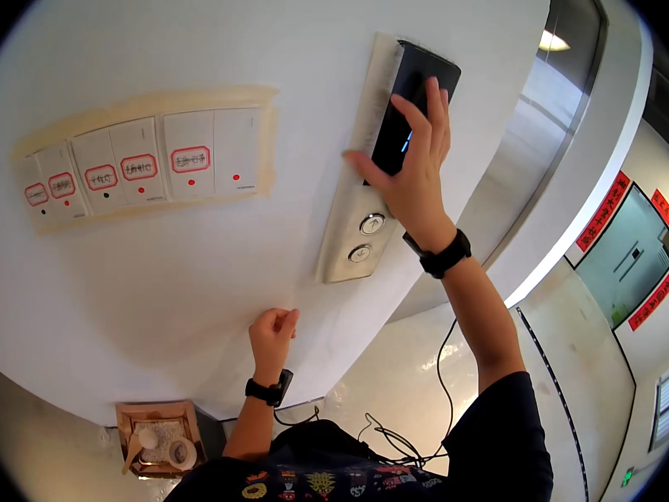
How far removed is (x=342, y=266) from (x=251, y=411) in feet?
0.873

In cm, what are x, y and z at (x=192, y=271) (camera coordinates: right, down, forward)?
(-18.1, 2.6, 29.0)

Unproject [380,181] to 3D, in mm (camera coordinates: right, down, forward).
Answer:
(44, -66, 238)

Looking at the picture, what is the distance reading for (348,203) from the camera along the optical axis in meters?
0.283

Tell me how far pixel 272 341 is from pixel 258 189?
235 mm

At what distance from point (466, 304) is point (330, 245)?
0.598 ft

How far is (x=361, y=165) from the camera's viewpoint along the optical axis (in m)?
0.239

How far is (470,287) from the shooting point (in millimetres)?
252

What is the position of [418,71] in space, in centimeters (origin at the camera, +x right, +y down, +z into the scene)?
(8.4, -17.7, 19.8)

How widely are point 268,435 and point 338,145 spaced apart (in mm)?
420

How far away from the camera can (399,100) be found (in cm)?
18.4

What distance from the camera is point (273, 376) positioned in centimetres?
34.9

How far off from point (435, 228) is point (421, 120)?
0.346 feet

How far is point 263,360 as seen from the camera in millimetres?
351

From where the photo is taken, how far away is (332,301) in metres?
0.465

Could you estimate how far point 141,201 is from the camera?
17.8cm

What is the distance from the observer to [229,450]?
0.932 ft

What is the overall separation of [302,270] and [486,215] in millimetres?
1446
